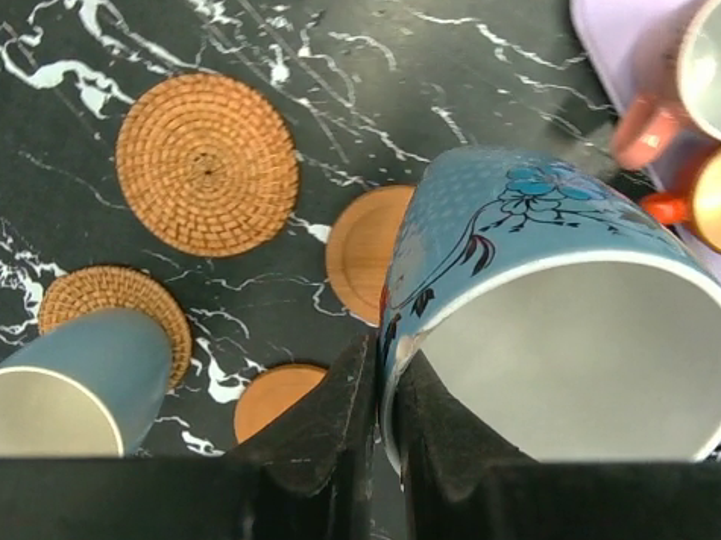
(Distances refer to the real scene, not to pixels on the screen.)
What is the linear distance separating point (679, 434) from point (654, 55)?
20.3cm

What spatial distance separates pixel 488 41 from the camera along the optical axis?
325 millimetres

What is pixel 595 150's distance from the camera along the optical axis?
339 mm

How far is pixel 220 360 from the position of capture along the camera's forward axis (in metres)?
0.40

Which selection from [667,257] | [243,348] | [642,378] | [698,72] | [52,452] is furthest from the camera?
[243,348]

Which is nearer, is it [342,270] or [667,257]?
[667,257]

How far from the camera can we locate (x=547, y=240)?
114 millimetres

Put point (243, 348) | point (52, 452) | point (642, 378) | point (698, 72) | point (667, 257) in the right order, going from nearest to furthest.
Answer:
point (667, 257)
point (642, 378)
point (698, 72)
point (52, 452)
point (243, 348)

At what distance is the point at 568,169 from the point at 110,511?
0.15 metres

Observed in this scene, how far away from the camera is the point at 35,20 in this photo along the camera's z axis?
1.117ft

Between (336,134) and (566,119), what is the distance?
0.13 m

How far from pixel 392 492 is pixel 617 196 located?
33.6 cm

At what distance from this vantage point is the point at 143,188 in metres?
0.36

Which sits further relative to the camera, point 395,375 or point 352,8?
point 352,8

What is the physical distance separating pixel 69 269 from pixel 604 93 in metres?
0.34

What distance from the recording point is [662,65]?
0.26 metres

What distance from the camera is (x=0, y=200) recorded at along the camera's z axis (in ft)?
1.23

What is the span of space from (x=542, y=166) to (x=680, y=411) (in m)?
0.07

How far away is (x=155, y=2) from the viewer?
1.090 ft

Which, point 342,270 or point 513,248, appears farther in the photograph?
point 342,270

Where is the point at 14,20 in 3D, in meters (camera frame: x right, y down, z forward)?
(-0.193, -0.139, 0.341)

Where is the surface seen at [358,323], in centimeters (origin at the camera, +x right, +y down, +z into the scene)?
(-0.1, 3.5, 38.4)

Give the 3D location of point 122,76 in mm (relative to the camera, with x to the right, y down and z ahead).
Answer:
(-135, -110, 346)
